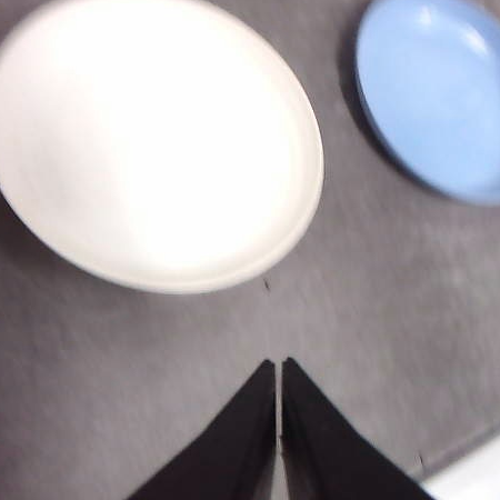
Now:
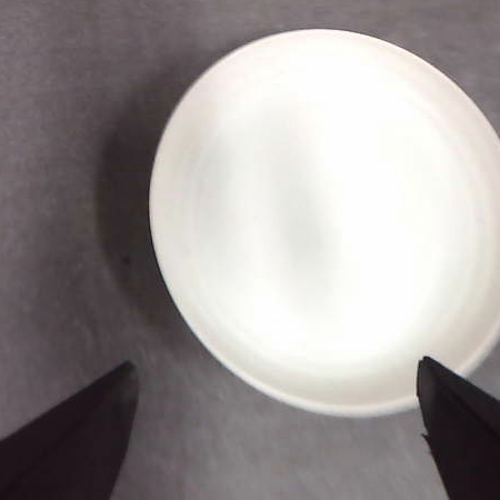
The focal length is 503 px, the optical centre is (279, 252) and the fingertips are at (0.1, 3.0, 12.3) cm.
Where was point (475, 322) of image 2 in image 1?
[288, 219]
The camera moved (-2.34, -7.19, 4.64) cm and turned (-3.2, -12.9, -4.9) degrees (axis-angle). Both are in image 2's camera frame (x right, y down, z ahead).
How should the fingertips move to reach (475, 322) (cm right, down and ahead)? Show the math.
In image 1: (288, 219)
Lens distortion: small
Corrected for the turn = (288, 219) rotated by (3.2, 12.9, 4.9) degrees = (408, 195)
Parallax in y = 195 - 322 = -127 px
Pixels from centre = 195 - 252 = -57 px
Depth = (focal length * move down - pixels from centre * move ahead) / parallax = (503 * (-7.19) - (-57) * 4.64) / (-127) = (-3616.57 - (-264.48)) / (-127) = -3352.09 / (-127) = 26.4 cm
Right of the camera = (x - centre x) * depth / focal length = (475 - 279) * 26.4 / 503 = 10.3 cm
Down from the camera = (y - centre y) * depth / focal length = (322 - 252) * 26.4 / 503 = 3.7 cm
From the fingertips = (right, down, depth) - fingertips = (10.3, 3.7, 26.4) - (0.1, 3.0, 12.3) = (10.2, 0.7, 14.1) cm
Between the fingers? no
